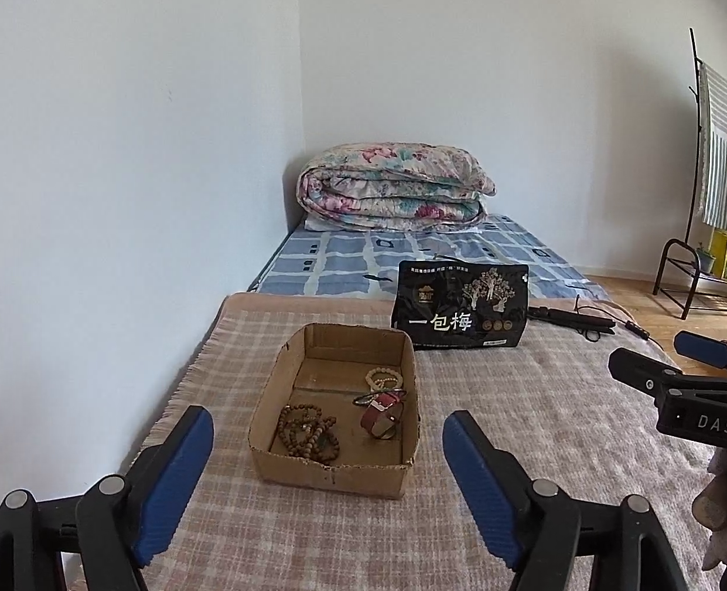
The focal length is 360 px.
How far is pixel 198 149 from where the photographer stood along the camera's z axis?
56.5 cm

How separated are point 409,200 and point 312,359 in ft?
3.029

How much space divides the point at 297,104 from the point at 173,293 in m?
1.264

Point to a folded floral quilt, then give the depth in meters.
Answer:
[393,188], 1.296 meters

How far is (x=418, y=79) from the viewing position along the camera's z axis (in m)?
1.524

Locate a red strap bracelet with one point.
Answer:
(381,417)

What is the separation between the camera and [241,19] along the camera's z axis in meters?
0.670

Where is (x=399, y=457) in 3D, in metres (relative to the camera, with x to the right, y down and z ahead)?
(0.045, 0.186, 0.388)

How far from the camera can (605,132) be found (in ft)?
5.163

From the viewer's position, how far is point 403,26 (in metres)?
1.404

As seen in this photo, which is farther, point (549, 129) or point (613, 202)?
point (613, 202)

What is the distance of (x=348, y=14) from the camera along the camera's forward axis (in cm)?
137.3

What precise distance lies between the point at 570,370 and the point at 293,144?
4.255 feet

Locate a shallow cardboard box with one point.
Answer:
(316, 469)

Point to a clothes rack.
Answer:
[695,143]

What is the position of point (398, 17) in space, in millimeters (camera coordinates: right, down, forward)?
(212, -1361, 1383)

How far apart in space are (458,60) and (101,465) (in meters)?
1.966

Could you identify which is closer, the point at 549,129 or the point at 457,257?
the point at 457,257

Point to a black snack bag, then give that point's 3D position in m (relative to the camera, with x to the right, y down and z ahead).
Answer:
[463,313], at (0.169, 0.029, 0.595)

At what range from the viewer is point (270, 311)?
715 mm

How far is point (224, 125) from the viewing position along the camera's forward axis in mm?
669

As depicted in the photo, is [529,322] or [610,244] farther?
[610,244]

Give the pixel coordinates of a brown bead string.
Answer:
[307, 429]
